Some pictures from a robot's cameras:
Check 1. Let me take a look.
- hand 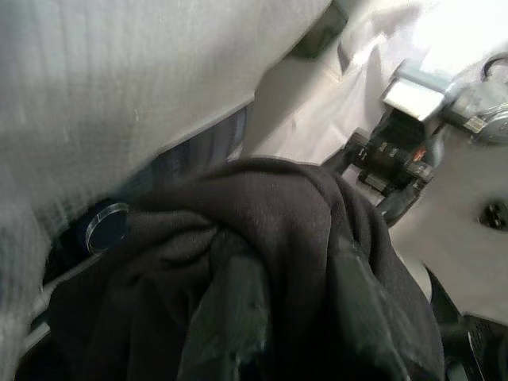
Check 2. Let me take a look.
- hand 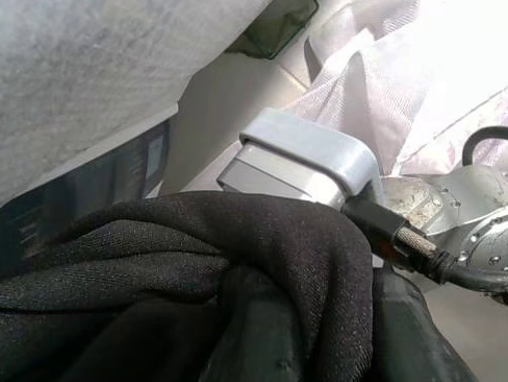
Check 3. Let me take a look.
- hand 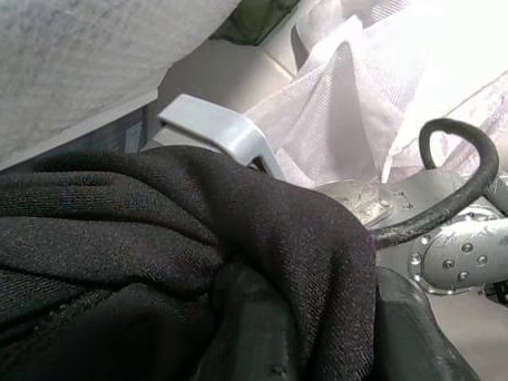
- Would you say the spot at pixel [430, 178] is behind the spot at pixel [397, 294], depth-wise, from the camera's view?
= yes
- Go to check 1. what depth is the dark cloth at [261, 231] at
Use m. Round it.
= 0.08
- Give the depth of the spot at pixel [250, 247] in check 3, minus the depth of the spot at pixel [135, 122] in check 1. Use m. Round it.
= -0.11
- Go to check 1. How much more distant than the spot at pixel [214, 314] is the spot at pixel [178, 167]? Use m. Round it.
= 0.30
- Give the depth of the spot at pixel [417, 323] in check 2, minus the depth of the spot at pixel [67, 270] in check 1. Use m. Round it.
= -0.21
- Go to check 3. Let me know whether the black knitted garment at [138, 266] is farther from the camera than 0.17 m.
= no
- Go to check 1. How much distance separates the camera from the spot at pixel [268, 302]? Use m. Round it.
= 0.06
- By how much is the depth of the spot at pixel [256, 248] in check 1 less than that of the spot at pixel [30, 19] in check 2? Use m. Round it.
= 0.05
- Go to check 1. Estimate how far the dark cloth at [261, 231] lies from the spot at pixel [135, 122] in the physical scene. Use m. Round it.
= 0.15
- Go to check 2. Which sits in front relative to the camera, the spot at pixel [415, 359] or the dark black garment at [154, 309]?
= spot at pixel [415, 359]
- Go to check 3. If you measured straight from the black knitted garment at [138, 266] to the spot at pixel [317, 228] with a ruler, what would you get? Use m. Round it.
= 0.04
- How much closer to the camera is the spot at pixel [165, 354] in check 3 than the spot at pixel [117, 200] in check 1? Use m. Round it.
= 0.19
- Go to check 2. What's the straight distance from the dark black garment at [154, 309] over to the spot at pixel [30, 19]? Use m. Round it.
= 0.09
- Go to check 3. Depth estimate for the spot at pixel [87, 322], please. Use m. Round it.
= 0.09
